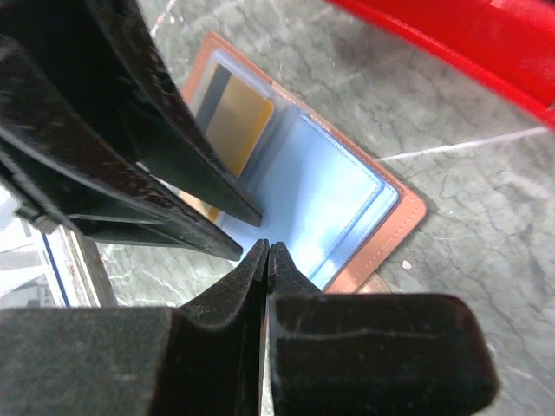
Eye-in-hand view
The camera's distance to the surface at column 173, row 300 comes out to 26 centimetres.
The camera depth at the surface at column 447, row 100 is 14 centimetres.
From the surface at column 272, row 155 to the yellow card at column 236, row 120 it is 3 centimetres.
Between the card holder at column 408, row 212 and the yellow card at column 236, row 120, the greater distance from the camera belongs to the yellow card.
